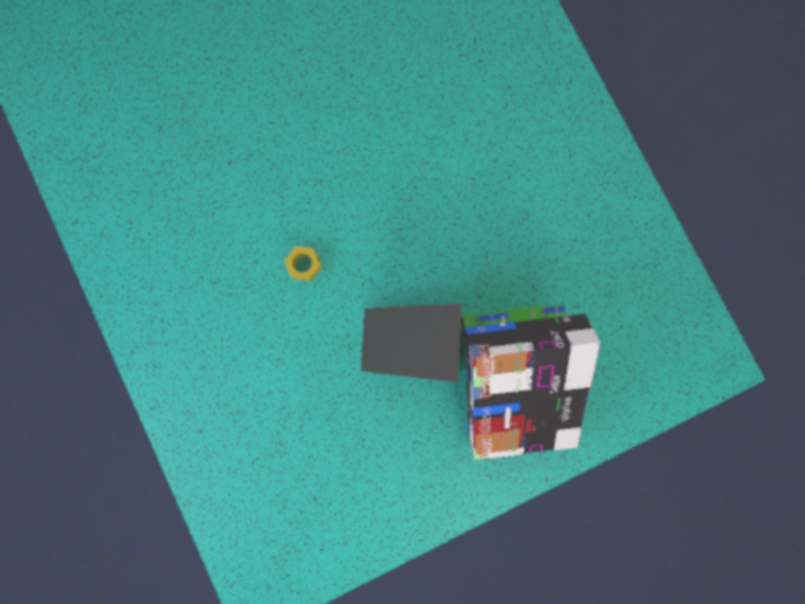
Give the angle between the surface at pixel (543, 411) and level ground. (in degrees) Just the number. 47
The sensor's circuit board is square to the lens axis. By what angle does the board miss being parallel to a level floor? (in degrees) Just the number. 5
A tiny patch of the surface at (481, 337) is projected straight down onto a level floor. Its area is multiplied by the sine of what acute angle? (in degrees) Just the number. 47
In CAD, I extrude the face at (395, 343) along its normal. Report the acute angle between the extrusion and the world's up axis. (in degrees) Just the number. 53
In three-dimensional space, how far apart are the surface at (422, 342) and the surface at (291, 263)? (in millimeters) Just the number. 201
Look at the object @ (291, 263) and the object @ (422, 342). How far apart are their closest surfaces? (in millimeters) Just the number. 74
